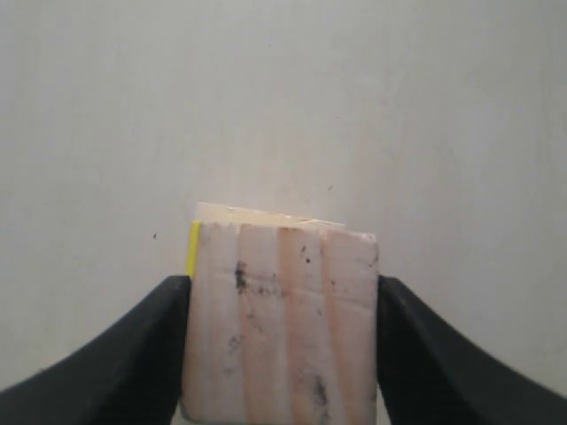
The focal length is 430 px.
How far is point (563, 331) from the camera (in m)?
0.312
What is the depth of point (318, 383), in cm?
6.9
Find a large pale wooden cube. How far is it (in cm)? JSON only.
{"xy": [260, 328], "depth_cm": 8.8}
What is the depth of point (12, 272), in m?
0.287
